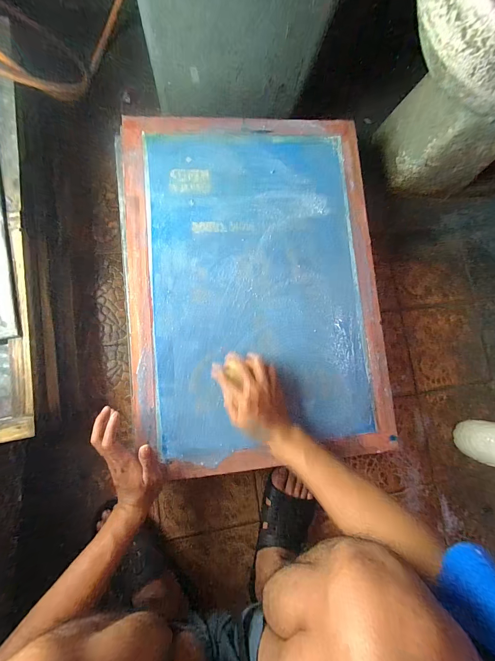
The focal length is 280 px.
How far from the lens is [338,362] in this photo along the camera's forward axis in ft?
1.731

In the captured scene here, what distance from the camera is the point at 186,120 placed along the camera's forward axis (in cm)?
55.7

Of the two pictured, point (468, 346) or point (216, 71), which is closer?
point (216, 71)

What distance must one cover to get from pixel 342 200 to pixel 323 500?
1.754ft

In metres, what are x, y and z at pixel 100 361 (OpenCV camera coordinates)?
(-0.327, 0.070, 0.622)

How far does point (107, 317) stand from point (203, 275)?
24.9 cm

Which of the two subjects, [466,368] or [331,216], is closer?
[331,216]

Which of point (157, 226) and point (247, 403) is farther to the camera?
point (157, 226)

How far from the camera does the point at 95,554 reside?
36.9 cm

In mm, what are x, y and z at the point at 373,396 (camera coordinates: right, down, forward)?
(235, 124, 524)

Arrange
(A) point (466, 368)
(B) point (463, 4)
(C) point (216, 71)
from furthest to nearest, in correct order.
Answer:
(A) point (466, 368) > (C) point (216, 71) > (B) point (463, 4)

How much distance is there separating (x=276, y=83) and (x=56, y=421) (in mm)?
783

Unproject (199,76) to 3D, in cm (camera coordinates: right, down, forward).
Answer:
(-8.7, -45.7, 50.5)

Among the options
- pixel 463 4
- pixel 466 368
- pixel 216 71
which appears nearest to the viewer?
pixel 463 4

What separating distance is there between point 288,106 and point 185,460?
70.9cm

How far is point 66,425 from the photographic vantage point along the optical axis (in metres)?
0.577

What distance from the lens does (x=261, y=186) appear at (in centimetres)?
54.6

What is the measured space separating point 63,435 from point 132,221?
44.8cm

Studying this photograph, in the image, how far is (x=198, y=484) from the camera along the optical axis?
1.915 feet

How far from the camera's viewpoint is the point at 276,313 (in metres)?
0.525

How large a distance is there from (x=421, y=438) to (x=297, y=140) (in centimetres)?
70.1

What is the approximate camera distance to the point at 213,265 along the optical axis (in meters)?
0.522

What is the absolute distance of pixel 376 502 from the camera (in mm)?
357
